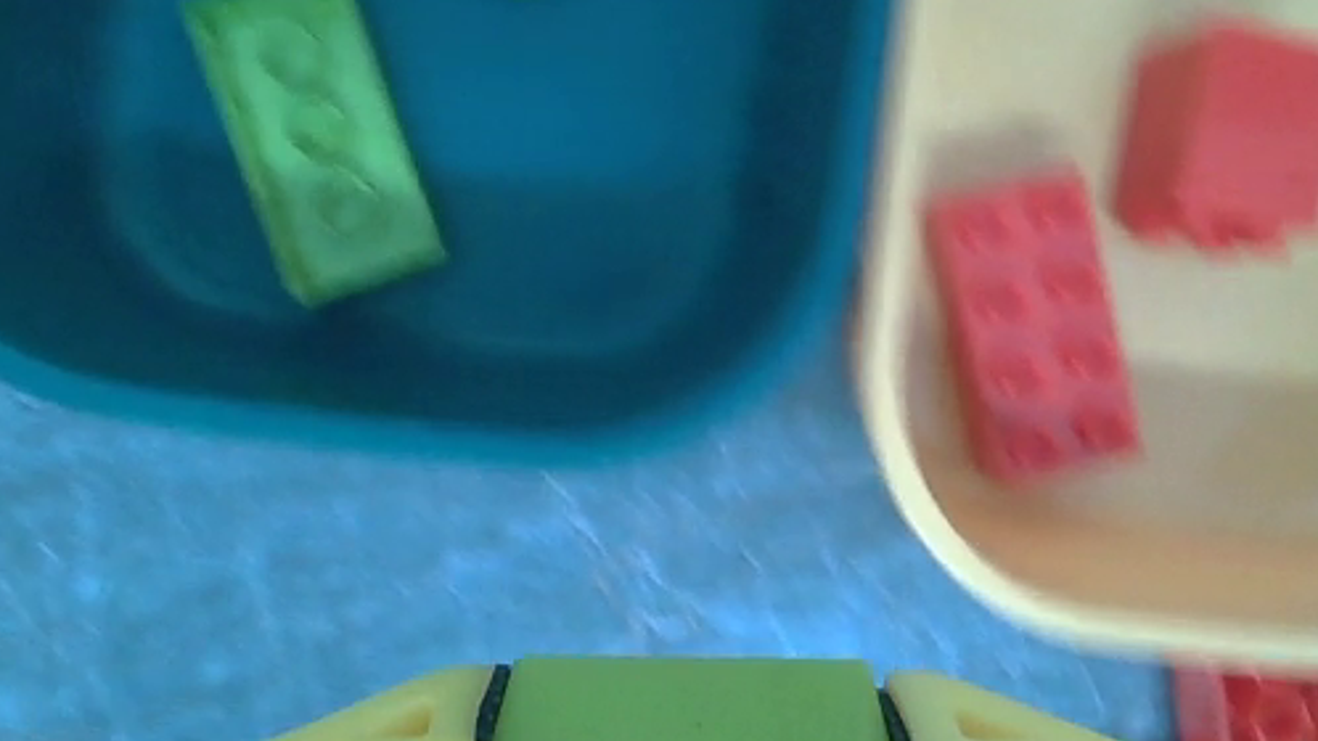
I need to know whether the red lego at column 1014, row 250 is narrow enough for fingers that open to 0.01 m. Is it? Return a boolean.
False
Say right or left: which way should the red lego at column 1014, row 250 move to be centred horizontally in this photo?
Left.
